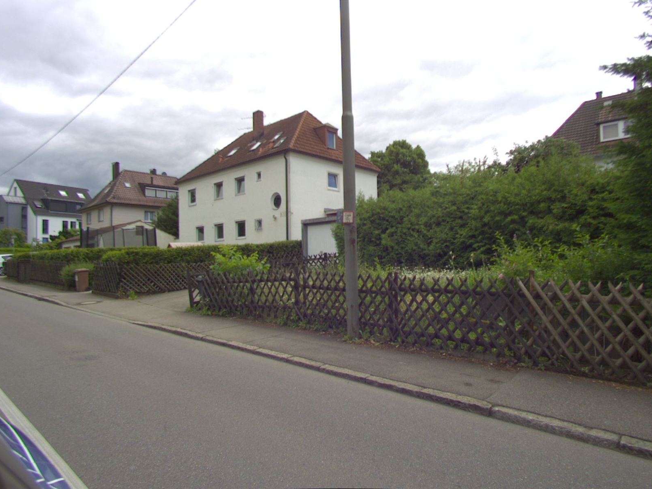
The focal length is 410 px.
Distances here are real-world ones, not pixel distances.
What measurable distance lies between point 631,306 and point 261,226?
2191 cm

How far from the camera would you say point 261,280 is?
857 cm

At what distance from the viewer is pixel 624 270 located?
17.6ft

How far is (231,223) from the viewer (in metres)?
27.5

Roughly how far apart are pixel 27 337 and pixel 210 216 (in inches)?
865

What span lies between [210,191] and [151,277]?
15.4 meters

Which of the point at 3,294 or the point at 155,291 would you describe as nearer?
the point at 155,291

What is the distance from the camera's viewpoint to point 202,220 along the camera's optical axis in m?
30.1

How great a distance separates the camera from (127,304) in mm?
13095

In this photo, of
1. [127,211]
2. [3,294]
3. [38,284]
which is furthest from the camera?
[127,211]

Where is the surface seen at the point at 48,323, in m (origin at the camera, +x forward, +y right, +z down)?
(9.60, -6.32, 1.76)

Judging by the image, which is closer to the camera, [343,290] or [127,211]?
[343,290]

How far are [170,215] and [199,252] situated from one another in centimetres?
2158

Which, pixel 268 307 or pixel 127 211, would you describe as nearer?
pixel 268 307

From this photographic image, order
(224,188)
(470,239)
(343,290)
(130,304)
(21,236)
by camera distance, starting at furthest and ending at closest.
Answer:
(21,236) → (224,188) → (130,304) → (470,239) → (343,290)

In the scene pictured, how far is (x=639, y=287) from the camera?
15.7ft

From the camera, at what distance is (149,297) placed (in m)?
14.6

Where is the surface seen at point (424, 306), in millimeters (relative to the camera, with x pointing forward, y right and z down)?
(6826, 1676, 1015)

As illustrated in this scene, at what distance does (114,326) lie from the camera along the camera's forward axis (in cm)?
924

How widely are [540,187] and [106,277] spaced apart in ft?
46.7

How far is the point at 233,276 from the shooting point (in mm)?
9714

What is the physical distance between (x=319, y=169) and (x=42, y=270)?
51.2 feet

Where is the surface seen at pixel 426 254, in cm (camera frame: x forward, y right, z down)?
(1028, 258, 24)
